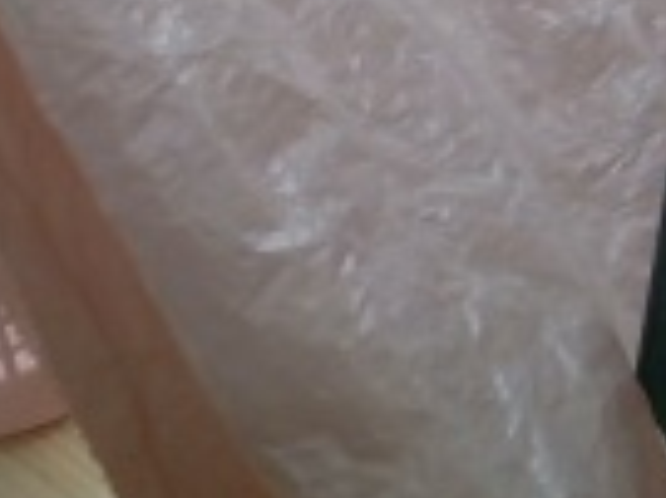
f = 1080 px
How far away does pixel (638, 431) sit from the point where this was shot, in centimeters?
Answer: Roughly 10.5 cm from the viewpoint.
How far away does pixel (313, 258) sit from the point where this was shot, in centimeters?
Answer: Roughly 8.9 cm from the viewpoint.
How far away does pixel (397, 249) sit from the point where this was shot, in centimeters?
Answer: Roughly 9.5 cm from the viewpoint.
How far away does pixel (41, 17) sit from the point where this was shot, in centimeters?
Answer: Roughly 8.3 cm from the viewpoint.
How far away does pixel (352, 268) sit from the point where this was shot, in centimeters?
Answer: Roughly 9.0 cm from the viewpoint.
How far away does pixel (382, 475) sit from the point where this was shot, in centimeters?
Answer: Roughly 8.9 cm from the viewpoint.
